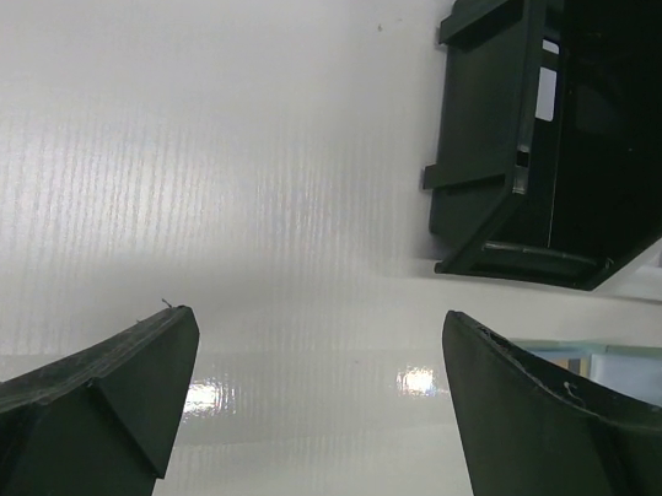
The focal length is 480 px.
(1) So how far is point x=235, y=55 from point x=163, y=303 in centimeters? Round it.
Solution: 13
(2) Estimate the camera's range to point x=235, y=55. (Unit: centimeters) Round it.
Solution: 25
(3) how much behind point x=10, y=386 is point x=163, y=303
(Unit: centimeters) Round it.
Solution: 15
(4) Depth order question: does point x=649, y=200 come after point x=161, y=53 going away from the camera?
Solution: yes
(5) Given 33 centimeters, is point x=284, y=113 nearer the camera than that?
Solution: yes
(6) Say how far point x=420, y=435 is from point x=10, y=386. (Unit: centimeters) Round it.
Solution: 25
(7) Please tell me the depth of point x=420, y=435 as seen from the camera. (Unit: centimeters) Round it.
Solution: 29
